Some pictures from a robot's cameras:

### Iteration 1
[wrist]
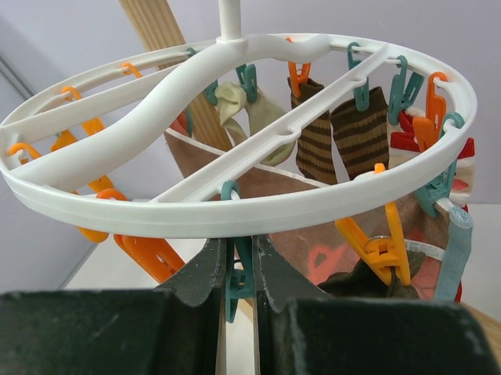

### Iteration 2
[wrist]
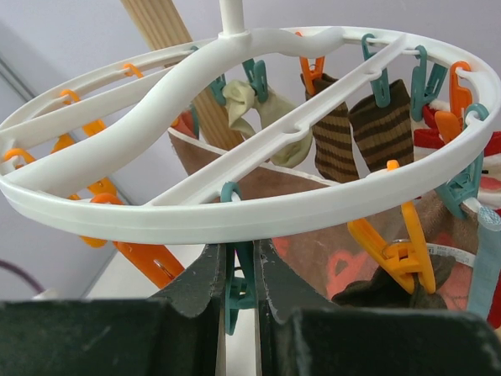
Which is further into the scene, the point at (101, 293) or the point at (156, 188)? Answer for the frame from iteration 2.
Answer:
the point at (156, 188)
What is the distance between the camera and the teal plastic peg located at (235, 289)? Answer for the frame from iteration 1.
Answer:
13cm
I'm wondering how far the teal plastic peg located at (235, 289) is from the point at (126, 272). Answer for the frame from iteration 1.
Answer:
76cm
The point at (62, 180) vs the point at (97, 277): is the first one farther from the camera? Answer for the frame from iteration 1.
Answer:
no
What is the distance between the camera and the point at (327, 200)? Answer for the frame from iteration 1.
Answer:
12cm
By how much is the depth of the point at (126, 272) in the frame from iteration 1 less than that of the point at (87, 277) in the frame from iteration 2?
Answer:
20cm
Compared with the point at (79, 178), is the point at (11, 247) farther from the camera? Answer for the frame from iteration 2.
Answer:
yes
